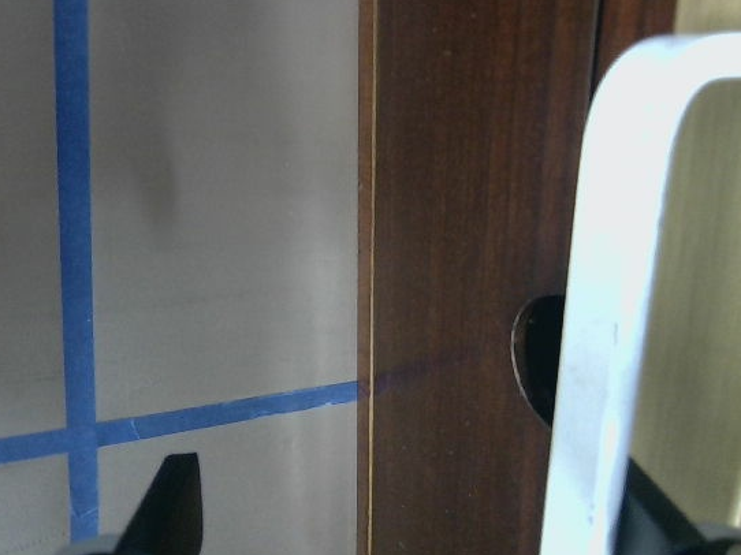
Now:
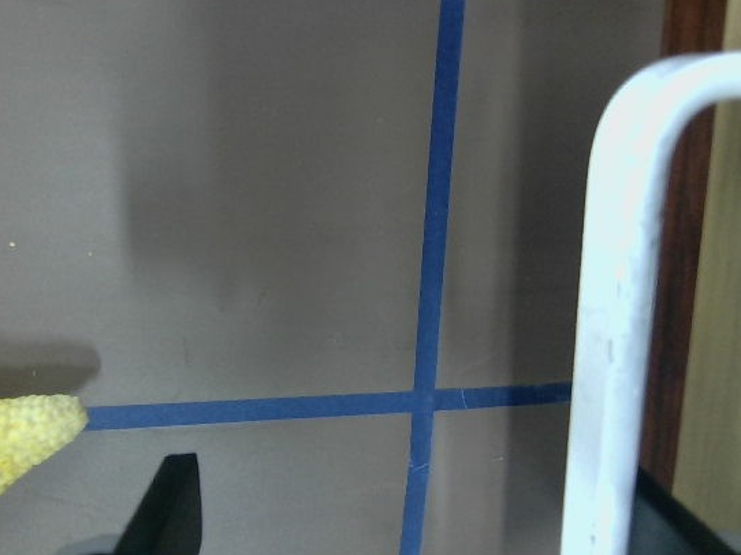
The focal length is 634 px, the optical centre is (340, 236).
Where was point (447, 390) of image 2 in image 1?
[112, 421]
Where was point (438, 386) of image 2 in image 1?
[99, 418]
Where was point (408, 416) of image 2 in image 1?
[62, 457]
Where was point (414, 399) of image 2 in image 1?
[70, 437]
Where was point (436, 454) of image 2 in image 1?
[106, 496]
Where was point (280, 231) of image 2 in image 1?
out of view
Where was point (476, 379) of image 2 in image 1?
[148, 405]
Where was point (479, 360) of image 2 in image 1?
[149, 383]
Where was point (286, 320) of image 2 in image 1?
out of view
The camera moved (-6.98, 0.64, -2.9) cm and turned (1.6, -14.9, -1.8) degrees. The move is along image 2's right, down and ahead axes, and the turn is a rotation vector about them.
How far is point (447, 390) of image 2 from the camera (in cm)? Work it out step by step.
Match in image 1: (112, 421)
Lens distortion: small
With the camera's turn undone = (112, 421) rotated by (-1.6, 14.9, 1.8) degrees = (279, 425)
Disparity in x = 279 - 447 = -168 px
Pixels from centre = 279 - 340 = -61 px
Depth = (focal length * move right - pixels from centre * move ahead) / disparity = (634 * (-6.98) - (-61) * (-2.9)) / (-168) = (-4425.32 - 176.9) / (-168) = -4602.22 / (-168) = 27.4 cm
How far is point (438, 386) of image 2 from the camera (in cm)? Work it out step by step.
Match in image 1: (99, 418)
Lens distortion: small
With the camera's turn undone = (99, 418) rotated by (-1.6, 14.9, 1.8) degrees = (268, 421)
Disparity in x = 268 - 438 = -170 px
Pixels from centre = 268 - 340 = -72 px
Depth = (focal length * move right - pixels from centre * move ahead) / disparity = (634 * (-6.98) - (-72) * (-2.9)) / (-170) = (-4425.32 - 208.8) / (-170) = -4634.12 / (-170) = 27.3 cm
